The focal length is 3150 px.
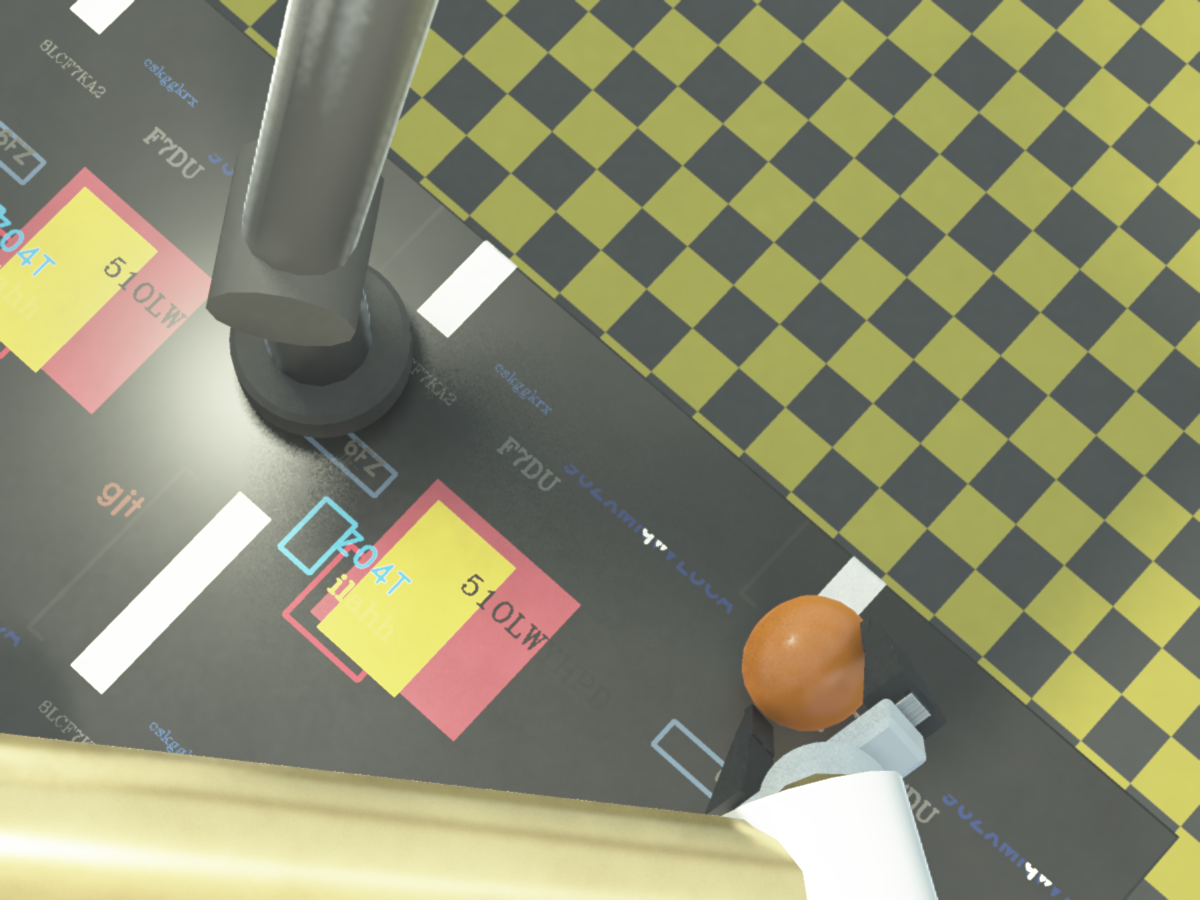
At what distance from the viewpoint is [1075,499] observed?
2718 millimetres

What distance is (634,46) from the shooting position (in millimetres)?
2839

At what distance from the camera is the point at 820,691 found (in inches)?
68.09

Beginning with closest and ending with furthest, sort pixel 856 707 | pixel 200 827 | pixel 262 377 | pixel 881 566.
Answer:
1. pixel 200 827
2. pixel 856 707
3. pixel 262 377
4. pixel 881 566

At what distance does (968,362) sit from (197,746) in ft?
3.619

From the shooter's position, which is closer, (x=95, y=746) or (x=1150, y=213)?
(x=95, y=746)

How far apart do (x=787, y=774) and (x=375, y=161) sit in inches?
14.47

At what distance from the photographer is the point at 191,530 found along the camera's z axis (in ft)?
6.144

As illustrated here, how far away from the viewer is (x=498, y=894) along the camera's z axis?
55.53 inches

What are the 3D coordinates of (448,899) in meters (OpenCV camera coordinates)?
(-0.068, 0.201, 1.404)

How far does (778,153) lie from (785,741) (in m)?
1.066

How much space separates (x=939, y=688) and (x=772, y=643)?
0.503ft

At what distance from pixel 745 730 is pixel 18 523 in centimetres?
46.1

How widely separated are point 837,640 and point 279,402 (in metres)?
0.369

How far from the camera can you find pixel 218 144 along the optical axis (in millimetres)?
1943

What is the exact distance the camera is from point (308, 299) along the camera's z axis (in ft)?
5.488

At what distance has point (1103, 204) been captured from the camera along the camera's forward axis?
2.796m

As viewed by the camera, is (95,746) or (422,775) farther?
(422,775)

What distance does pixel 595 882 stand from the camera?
4.673ft

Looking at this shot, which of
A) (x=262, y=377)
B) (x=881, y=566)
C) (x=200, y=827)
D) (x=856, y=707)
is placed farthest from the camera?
(x=881, y=566)

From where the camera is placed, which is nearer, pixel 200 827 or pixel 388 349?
pixel 200 827

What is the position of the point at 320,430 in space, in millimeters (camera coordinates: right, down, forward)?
(-166, -12, 1870)

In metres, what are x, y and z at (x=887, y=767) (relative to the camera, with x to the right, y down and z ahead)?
(0.146, 0.162, 1.602)
